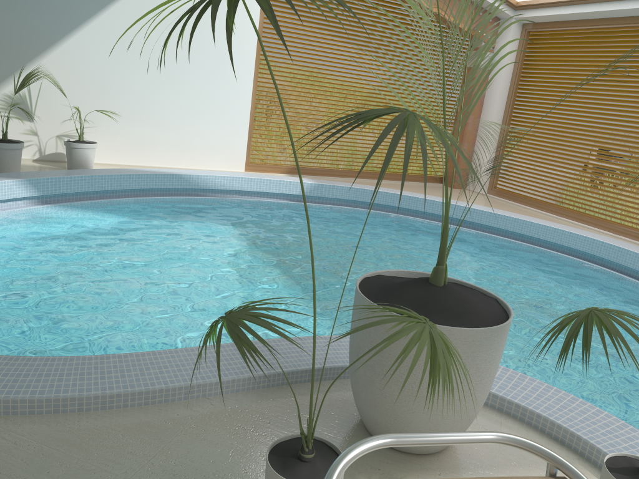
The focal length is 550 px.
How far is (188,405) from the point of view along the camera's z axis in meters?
2.46

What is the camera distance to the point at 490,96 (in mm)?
9953

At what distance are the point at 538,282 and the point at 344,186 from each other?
3.44 metres

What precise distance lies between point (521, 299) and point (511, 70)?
5840 mm

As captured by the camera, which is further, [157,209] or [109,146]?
[109,146]

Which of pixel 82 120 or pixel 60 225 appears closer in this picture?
pixel 60 225

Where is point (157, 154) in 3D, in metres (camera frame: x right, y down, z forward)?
(-2.41, -1.26, 8.23)

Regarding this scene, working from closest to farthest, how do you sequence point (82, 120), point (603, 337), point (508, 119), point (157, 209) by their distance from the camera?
point (603, 337)
point (157, 209)
point (82, 120)
point (508, 119)

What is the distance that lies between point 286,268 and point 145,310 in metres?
1.66

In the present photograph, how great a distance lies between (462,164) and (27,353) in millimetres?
8591

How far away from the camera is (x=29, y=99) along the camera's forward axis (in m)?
7.33

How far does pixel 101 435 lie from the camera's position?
86.0 inches

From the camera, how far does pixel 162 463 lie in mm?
2075

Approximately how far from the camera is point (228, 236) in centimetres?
616

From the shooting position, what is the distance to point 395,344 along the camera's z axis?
2111 millimetres

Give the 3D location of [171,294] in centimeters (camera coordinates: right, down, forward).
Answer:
(-116, 43, 433)

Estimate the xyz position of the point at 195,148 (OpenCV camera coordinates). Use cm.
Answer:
(-190, -139, 844)

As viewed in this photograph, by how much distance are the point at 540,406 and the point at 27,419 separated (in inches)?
90.6

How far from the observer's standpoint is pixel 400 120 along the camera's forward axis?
121 cm

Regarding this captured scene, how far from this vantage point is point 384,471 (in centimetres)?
220

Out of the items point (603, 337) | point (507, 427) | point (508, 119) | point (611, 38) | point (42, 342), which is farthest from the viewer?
point (508, 119)

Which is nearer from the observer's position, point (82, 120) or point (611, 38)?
point (82, 120)

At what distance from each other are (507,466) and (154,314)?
8.41 ft
